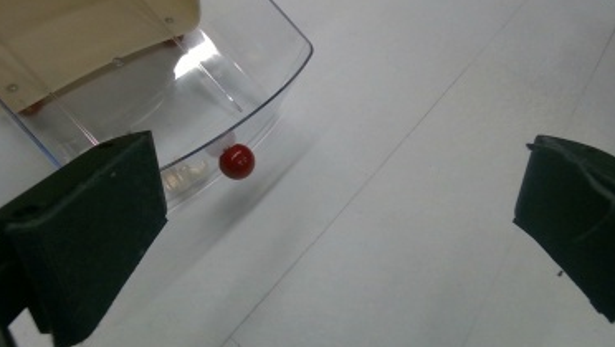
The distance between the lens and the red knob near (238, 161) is 17.1 cm.
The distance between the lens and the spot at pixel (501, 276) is 20.2 cm.
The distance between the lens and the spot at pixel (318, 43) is 27.7 cm.
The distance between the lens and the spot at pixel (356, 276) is 18.7 cm.
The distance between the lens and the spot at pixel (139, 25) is 22.6 cm.
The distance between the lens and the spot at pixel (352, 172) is 22.1 cm.
